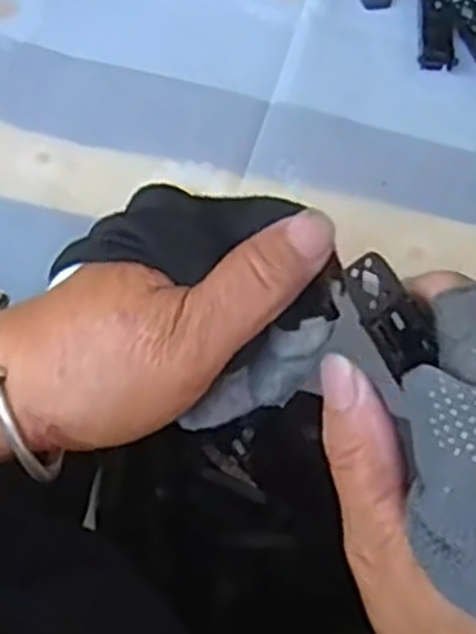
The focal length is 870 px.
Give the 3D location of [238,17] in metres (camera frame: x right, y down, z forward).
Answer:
(0.000, -0.147, 0.419)

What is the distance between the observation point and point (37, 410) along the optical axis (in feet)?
0.819

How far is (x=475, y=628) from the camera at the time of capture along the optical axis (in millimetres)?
231

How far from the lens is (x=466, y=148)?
393mm

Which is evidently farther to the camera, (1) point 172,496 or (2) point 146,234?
(1) point 172,496

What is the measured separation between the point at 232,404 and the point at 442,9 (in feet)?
0.795

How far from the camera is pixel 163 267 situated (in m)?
0.251

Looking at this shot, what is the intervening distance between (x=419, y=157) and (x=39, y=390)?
21.7 cm

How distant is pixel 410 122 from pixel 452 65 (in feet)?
0.116

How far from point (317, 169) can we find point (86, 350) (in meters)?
0.176

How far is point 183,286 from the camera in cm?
25.0

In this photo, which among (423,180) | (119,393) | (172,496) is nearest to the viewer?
(119,393)

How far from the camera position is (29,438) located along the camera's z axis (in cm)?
25.5

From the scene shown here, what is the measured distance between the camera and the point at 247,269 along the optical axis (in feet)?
0.821

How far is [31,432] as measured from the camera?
10.01 inches

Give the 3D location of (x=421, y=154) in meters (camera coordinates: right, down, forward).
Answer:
(0.082, -0.073, 0.390)

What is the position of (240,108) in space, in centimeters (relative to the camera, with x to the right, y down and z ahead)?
(0.1, -9.7, 39.9)

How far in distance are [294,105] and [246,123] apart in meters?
0.024

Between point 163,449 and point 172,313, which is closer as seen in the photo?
point 172,313

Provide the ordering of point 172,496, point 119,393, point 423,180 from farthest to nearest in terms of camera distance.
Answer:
point 172,496
point 423,180
point 119,393

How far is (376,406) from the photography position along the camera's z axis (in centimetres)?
24.5

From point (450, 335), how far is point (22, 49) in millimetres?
269

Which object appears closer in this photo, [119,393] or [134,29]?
[119,393]
